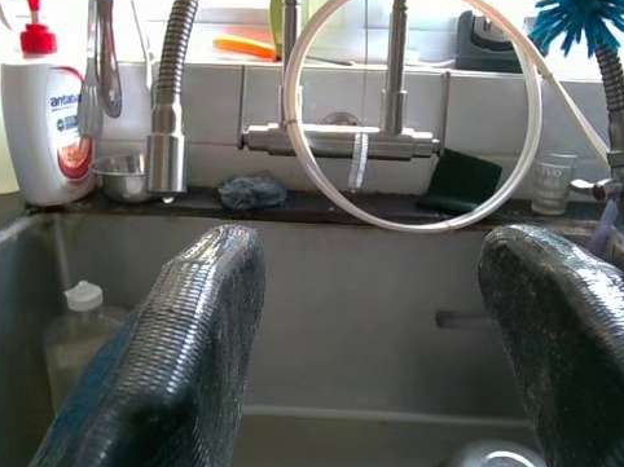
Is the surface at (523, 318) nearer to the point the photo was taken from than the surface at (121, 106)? Yes.
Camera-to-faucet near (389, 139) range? Looks like 464mm.
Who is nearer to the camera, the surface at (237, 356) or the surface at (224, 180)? The closer one is the surface at (237, 356).
